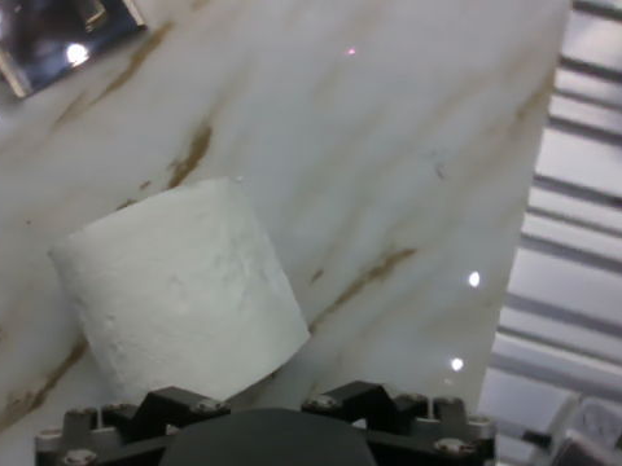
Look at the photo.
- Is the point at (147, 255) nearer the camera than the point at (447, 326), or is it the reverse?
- the point at (147, 255)
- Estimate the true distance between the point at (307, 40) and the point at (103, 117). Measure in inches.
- 6 inches
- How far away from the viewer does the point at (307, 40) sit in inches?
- 15 inches
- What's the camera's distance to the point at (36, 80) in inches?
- 15 inches
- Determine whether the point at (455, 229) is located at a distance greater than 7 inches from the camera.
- yes
